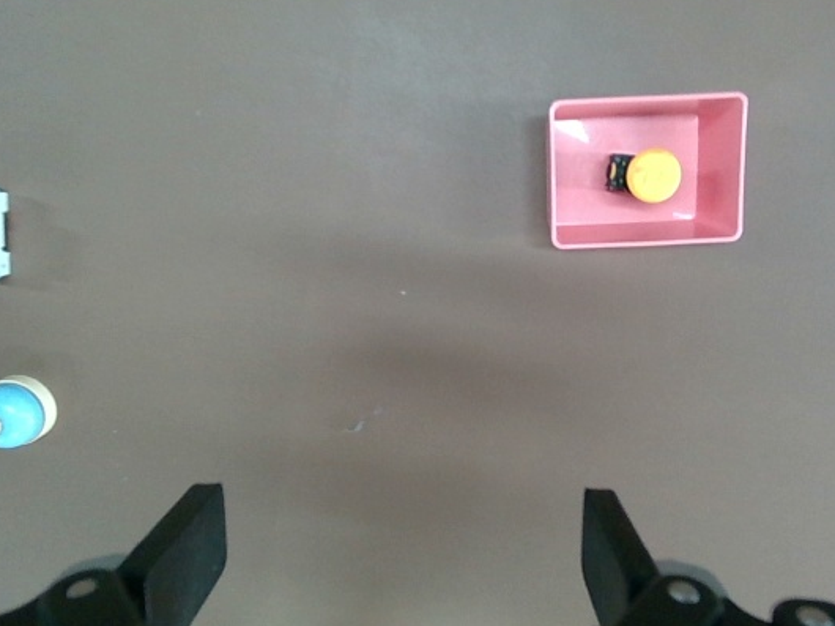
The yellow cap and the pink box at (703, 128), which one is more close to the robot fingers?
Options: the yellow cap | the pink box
the yellow cap
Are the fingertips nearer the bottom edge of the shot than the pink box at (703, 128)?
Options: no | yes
yes
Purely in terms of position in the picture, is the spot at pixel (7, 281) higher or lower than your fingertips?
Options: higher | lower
higher
